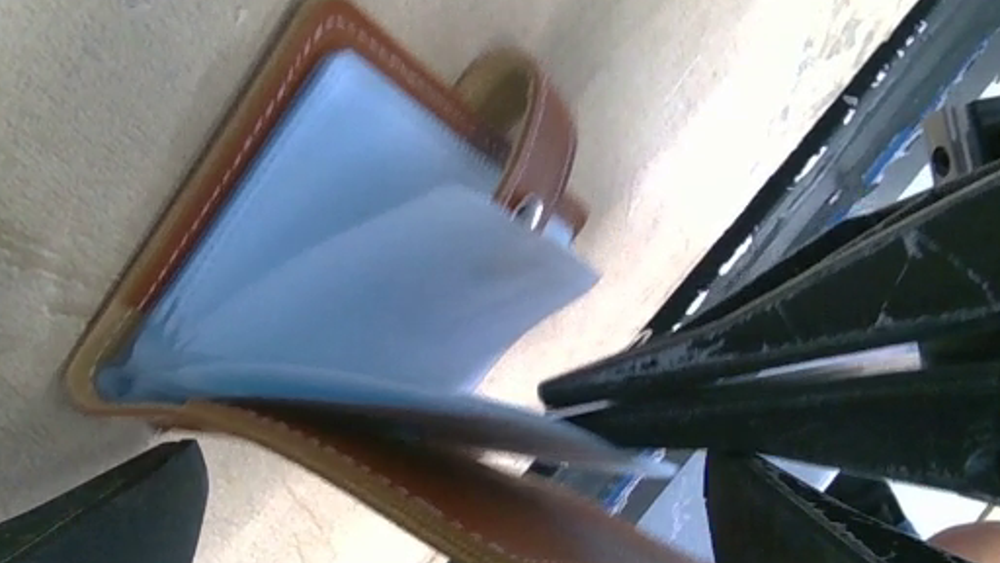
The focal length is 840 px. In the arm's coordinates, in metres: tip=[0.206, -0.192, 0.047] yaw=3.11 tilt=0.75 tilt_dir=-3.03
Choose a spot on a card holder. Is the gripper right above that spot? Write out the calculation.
Card holder: at (370, 221)
Where the gripper would land: (413, 426)
Gap right in the image: about 0.013 m (measured in the arm's xy plane; from this camera angle, the point appears left of the landing spot)
Gap up in the image: about 0.023 m
Image right, in the arm's axes = (cos(yaw), sin(yaw)) = (cos(3.11), sin(3.11)) = (-1.000, 0.032)
Image up, in the arm's axes = (-sin(yaw), cos(yaw)) = (-0.032, -1.000)
Move = gap right * image right + gap up * image up = 0.013 * (-1.000, 0.032) + 0.023 * (-0.032, -1.000) = (-0.014, -0.023) m
New position = tip + move = (0.206, -0.192) + (-0.014, -0.023) = (0.192, -0.215) m
Length of the move = sqrt((-0.014)^2 + (-0.023)^2) = 0.027 m
Lined up (within 0.02 m)? 0.027 >= 0.02, so no
